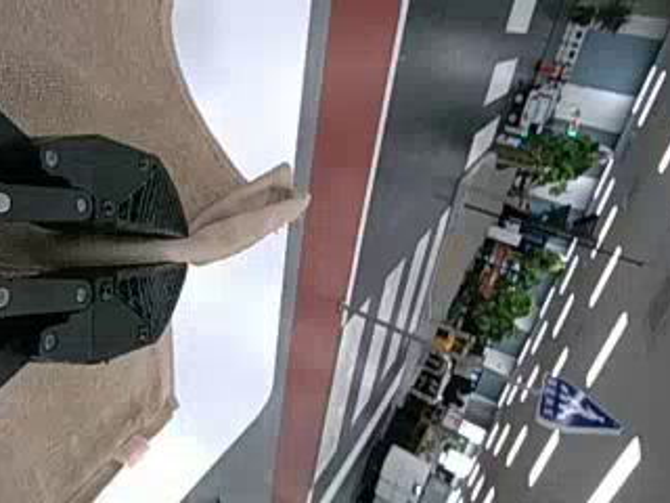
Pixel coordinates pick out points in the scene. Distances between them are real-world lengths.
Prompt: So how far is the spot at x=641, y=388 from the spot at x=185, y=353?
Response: Roughly 5.49 metres

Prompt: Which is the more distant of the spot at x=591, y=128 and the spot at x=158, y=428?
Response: The spot at x=591, y=128

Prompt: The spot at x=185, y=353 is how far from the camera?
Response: Roughly 0.47 metres

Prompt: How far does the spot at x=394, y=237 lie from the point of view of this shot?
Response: Roughly 4.34 metres

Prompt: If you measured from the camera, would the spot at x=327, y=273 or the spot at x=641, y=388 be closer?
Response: The spot at x=327, y=273

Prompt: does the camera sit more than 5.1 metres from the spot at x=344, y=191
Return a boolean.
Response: False

